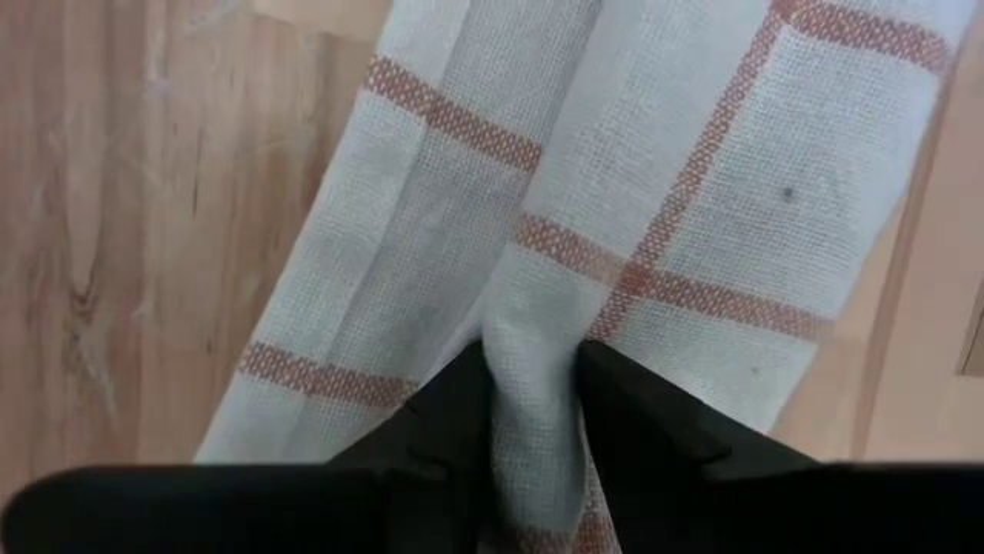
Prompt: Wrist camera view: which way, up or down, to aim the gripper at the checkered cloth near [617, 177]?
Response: up

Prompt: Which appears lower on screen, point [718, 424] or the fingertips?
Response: point [718, 424]

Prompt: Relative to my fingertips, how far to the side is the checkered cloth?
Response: right: 0.6 in

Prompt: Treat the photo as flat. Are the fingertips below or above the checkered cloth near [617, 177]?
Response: below

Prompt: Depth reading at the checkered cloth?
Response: 4.1 in

